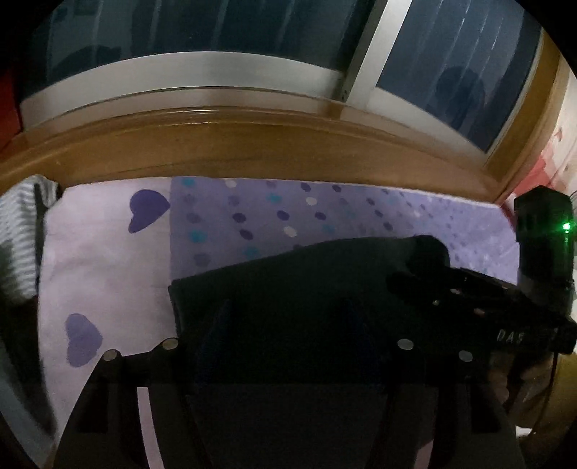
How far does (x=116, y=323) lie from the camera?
112 millimetres

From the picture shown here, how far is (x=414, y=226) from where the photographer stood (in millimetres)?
262

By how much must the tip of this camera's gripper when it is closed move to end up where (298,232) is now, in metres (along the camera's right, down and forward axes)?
(0.010, -0.043, 0.071)

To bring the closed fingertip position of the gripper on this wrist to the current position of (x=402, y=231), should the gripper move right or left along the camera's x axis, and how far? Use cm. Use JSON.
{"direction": "right", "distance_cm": 14.2}

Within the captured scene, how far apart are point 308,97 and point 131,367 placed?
1.124 ft

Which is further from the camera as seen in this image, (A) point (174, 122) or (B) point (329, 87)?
(B) point (329, 87)

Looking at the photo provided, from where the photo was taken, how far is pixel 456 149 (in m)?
0.449

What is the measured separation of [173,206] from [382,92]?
357mm

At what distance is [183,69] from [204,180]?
182 millimetres

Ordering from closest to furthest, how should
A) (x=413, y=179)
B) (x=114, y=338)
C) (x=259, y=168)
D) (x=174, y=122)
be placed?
(x=114, y=338), (x=174, y=122), (x=259, y=168), (x=413, y=179)

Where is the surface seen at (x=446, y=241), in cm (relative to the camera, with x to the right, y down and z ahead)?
(23.9, 0.0, 26.9)

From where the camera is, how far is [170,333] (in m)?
0.122

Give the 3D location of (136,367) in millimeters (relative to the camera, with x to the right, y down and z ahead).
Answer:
(-62, 52, 63)

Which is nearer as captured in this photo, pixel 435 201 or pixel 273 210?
pixel 273 210

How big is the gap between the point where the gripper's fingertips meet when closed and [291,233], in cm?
8.0

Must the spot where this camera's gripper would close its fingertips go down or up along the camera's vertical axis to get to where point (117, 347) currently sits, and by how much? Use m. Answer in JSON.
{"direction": "down", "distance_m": 0.037}

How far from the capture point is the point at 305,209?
22.3 cm

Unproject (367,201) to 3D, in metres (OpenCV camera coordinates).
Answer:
(0.101, -0.051, 0.263)

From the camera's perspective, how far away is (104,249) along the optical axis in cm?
13.6

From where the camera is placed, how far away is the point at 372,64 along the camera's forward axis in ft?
0.769

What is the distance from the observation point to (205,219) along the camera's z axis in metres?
0.179

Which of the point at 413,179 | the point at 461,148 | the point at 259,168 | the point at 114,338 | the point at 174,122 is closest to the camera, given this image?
the point at 114,338

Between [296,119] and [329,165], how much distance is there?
2.88 inches

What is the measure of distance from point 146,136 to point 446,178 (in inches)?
19.74

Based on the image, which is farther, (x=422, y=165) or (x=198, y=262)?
(x=422, y=165)

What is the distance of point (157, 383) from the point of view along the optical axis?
5.3cm

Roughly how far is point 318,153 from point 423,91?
1.034ft
